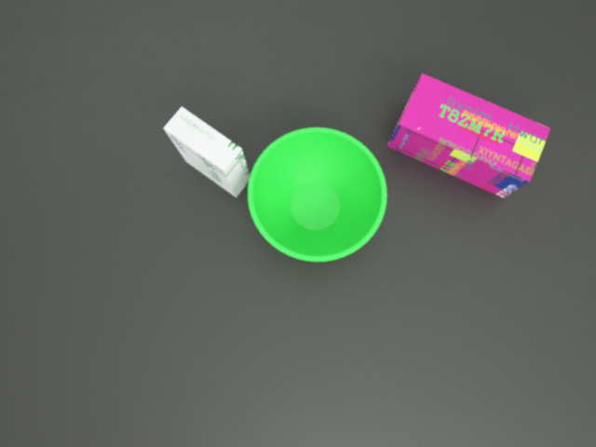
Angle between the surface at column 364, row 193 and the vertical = 37 deg
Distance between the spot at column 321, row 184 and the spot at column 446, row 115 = 12 cm
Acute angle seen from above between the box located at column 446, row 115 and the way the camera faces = 66 deg
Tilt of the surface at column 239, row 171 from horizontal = 90 deg
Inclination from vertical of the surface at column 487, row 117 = 90 deg
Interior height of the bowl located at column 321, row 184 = 4 cm
